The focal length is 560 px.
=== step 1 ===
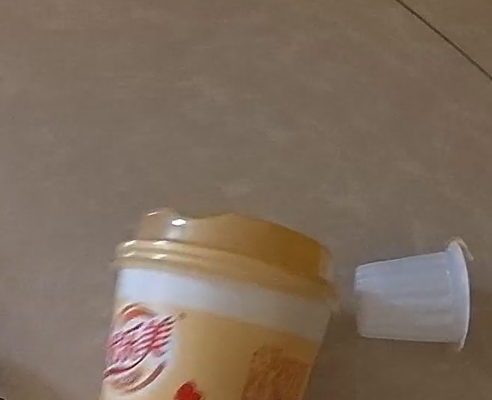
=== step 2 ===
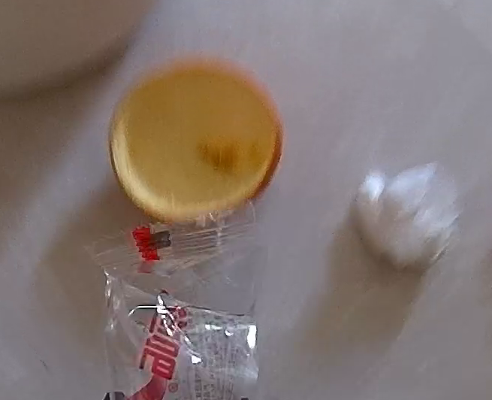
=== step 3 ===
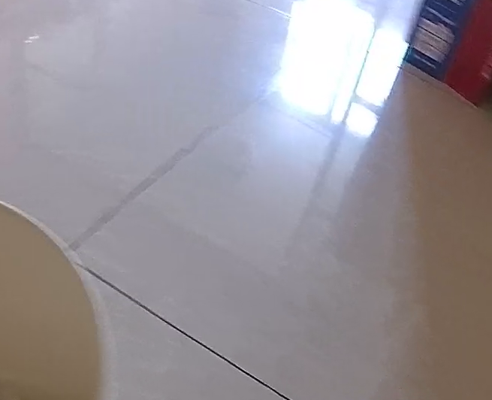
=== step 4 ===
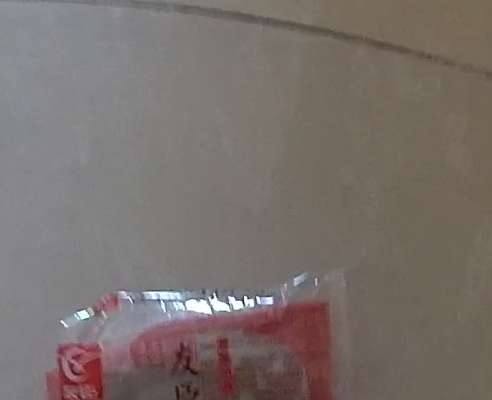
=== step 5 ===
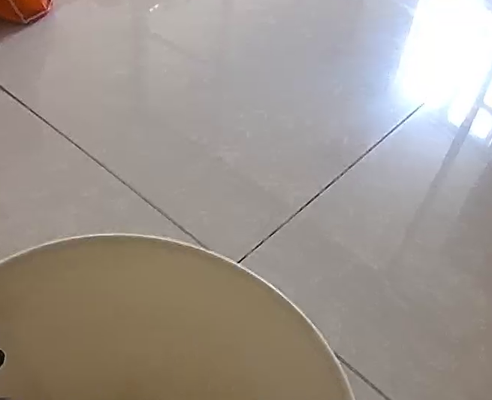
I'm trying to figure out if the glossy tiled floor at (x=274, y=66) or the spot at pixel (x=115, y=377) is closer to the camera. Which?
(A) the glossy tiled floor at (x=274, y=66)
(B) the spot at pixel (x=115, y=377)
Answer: B
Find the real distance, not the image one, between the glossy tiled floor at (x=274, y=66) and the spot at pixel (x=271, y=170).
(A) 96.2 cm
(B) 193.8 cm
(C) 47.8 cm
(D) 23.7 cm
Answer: D
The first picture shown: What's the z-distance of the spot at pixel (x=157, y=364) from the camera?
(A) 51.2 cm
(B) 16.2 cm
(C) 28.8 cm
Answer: B
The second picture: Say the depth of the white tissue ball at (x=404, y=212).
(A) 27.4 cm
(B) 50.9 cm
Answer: A
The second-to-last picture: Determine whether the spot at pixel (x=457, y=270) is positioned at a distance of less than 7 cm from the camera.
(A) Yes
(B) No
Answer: B
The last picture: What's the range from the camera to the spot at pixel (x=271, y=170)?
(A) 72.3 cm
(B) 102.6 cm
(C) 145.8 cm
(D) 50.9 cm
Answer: A
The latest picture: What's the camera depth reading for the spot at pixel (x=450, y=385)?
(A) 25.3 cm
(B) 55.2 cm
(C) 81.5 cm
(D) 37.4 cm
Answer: B
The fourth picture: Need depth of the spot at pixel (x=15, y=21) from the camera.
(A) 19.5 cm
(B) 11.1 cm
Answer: A
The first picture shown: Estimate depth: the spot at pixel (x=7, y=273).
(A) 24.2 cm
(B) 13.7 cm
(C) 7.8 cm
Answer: A
